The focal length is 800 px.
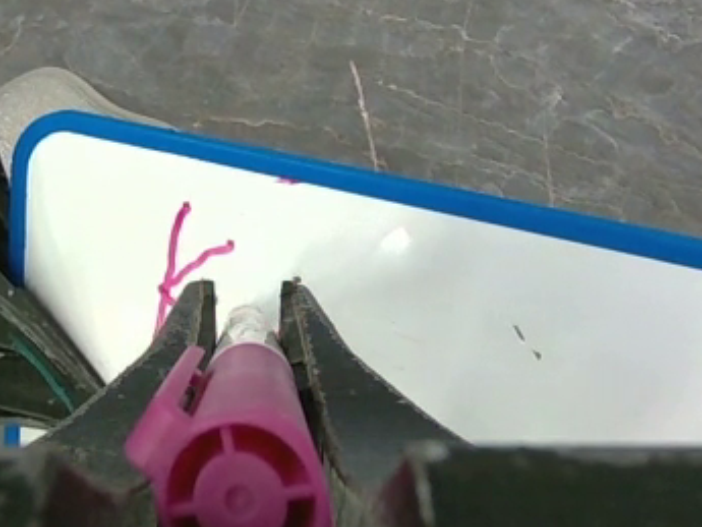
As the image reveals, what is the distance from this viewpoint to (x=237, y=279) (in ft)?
0.707

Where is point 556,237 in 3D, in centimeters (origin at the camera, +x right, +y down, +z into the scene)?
(4.6, -0.6, 18.8)

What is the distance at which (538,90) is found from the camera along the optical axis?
383 mm

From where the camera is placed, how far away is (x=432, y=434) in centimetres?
8.5

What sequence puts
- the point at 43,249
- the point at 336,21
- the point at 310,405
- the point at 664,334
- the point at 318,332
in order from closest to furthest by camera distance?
the point at 310,405 → the point at 318,332 → the point at 664,334 → the point at 43,249 → the point at 336,21

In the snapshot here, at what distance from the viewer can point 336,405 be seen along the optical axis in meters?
0.092

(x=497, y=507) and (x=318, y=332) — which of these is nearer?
(x=497, y=507)

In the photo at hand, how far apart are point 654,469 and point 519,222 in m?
0.156

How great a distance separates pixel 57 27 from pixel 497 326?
1.218 feet

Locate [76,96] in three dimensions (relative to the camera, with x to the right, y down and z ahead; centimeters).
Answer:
(-15.2, -9.2, 42.2)

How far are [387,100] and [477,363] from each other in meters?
0.220

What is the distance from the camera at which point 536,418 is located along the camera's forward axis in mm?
202

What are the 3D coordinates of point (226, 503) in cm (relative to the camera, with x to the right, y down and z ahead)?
(-1.1, 2.1, 7.2)

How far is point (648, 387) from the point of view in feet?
0.629

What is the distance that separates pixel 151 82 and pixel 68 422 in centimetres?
36.9

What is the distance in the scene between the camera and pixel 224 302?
8.59 inches

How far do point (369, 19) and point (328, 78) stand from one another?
41mm

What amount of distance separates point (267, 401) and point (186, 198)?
141 millimetres

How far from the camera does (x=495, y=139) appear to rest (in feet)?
1.234

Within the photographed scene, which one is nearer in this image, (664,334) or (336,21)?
(664,334)

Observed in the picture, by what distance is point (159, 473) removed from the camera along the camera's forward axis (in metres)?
0.070

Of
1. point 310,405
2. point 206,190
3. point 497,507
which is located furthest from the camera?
point 206,190

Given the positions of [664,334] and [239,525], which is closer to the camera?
[239,525]
